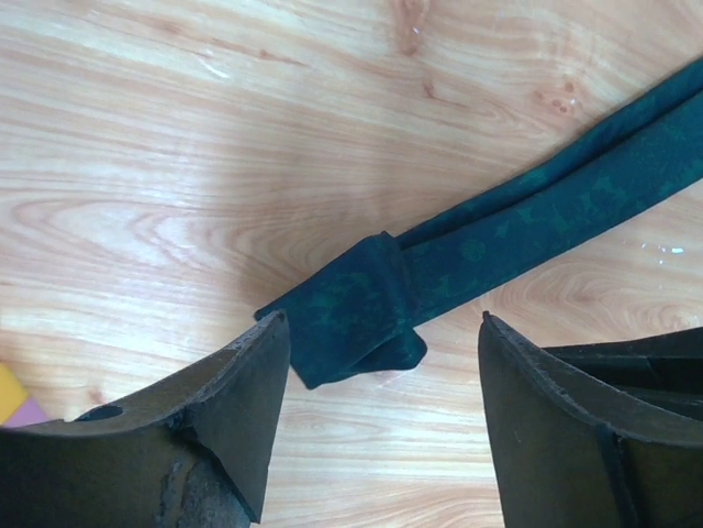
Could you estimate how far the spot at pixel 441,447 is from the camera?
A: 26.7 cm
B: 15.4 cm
A

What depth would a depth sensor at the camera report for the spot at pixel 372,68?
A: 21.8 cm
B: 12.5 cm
A

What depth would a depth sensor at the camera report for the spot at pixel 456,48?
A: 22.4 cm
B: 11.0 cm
A

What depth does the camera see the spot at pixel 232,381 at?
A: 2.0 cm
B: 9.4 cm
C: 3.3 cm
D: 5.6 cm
B

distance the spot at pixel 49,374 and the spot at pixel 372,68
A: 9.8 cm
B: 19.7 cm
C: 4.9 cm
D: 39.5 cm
B

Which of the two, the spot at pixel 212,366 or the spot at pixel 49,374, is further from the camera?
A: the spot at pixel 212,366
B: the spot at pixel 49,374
B

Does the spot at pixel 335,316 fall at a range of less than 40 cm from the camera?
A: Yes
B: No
A

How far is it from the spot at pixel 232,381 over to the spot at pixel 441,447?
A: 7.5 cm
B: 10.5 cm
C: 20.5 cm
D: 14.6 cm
C

